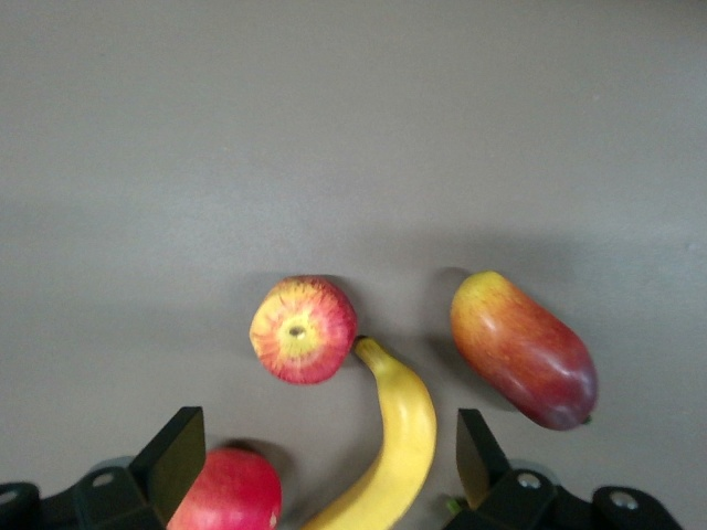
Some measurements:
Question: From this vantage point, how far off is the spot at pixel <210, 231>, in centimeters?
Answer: 33.4 cm.

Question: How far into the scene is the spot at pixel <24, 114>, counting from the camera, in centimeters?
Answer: 33.7 cm.

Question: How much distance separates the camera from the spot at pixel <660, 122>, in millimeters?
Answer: 309 mm.

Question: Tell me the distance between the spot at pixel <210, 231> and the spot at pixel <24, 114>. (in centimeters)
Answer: 17.6 cm.

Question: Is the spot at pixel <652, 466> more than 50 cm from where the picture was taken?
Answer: No.

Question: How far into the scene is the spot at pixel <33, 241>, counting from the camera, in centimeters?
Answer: 34.2 cm.

